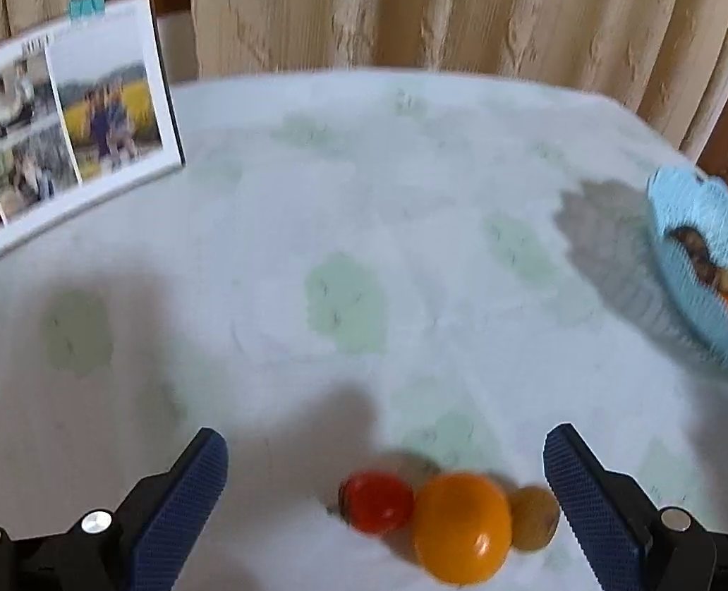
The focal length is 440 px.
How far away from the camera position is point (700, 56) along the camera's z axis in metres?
0.654

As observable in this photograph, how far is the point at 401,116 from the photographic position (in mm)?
387

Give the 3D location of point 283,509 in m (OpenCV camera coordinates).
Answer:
(-0.033, 0.085, 0.156)

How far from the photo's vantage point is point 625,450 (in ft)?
0.592

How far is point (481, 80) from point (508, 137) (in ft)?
0.365

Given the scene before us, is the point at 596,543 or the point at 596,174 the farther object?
the point at 596,174

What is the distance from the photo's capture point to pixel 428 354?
21.3 centimetres

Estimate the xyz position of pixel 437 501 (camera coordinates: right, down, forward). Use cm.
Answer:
(2.5, 7.1, 13.6)

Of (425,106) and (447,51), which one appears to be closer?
(425,106)

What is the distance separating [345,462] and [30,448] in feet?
0.508

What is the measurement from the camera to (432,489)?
143 mm

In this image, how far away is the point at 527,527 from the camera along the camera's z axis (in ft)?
0.444

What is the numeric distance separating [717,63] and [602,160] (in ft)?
2.577

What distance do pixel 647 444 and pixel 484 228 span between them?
174 millimetres

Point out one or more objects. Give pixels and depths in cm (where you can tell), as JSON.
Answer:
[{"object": "small brown fruit", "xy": [534, 518], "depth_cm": 13.8}, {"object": "photo calendar", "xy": [10, 149]}, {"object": "red tomato", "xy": [377, 502], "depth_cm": 14.3}]

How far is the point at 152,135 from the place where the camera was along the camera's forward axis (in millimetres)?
282

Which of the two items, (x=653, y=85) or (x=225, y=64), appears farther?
(x=653, y=85)

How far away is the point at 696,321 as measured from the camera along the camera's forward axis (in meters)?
0.213
